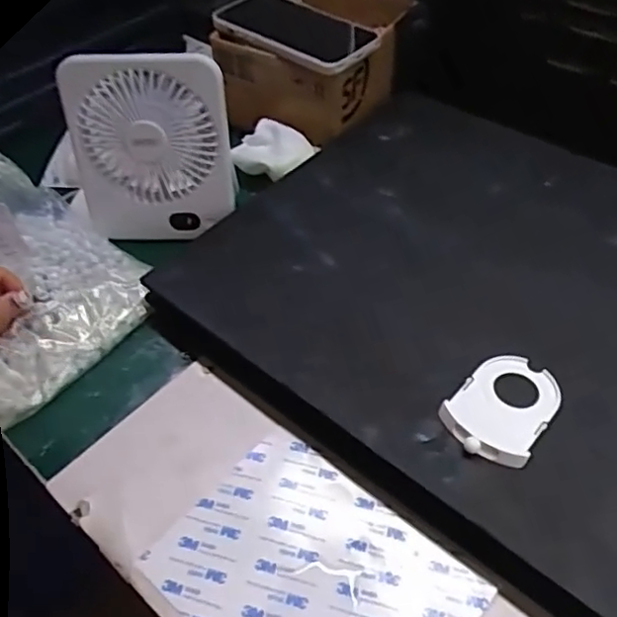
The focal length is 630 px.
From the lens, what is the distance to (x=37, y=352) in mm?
482

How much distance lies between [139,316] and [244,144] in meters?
0.231

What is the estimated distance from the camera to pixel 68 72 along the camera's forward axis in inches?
20.10

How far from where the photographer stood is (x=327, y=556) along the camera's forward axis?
389mm

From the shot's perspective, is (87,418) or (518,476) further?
(87,418)

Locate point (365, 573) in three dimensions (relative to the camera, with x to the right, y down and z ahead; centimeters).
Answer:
(3.5, 16.1, 38.0)

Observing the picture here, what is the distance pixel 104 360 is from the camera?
0.495 m

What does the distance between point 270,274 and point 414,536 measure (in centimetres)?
22.5

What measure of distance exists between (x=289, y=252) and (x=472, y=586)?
11.04 inches

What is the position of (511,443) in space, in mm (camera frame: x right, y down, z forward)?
(124, 82, 381)

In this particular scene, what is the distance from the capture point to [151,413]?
460mm

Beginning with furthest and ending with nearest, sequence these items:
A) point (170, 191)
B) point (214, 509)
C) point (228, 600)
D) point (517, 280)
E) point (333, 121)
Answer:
point (333, 121) → point (170, 191) → point (517, 280) → point (214, 509) → point (228, 600)

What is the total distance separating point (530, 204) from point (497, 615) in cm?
32.5

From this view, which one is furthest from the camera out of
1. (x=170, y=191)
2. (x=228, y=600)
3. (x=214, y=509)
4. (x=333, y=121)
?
(x=333, y=121)

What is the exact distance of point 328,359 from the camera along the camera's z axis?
445 mm

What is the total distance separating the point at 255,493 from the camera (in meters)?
0.418

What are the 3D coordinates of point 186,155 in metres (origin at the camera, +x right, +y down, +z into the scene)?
(-0.105, -0.132, 0.540)

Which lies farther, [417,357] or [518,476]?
[417,357]

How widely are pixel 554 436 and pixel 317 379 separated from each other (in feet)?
0.513

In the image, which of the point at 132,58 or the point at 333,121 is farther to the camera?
the point at 333,121

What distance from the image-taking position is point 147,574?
38.4 centimetres

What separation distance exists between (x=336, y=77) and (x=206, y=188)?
0.541 feet

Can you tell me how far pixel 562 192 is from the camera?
0.543 m
